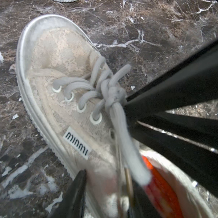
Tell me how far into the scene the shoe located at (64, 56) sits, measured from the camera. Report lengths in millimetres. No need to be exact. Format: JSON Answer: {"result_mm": 132}
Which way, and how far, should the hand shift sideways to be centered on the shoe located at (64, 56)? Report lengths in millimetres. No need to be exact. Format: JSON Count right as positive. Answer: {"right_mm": -42}
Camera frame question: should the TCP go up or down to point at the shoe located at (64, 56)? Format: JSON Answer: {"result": "up"}
